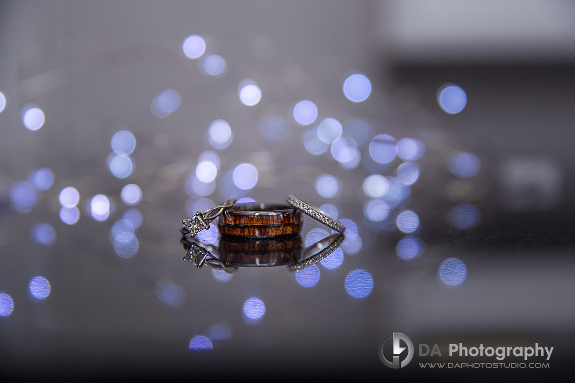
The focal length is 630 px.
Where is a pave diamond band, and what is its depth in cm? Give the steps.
Location: (316, 214)
Opposite edges: (287, 198), (345, 230)
Apparent size = sqrt((345 - 287)^2 + (230 - 198)^2) = 66 px
Physical size: about 1.8 cm
Depth = focal length * physical size / apparent size = 630 * 1.8 / 66 = 17.2 cm
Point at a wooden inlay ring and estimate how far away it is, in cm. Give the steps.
Location: (260, 221)
Opposite edges: (217, 221), (302, 219)
Apparent size = sqrt((302 - 217)^2 + (221 - 219)^2) = 85 px
Physical size: about 2.3 cm
Depth = focal length * physical size / apparent size = 630 * 2.3 / 85 = 17.0 cm
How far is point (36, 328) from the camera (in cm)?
11.2
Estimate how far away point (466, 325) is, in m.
0.113
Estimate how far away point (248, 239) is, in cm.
17.0
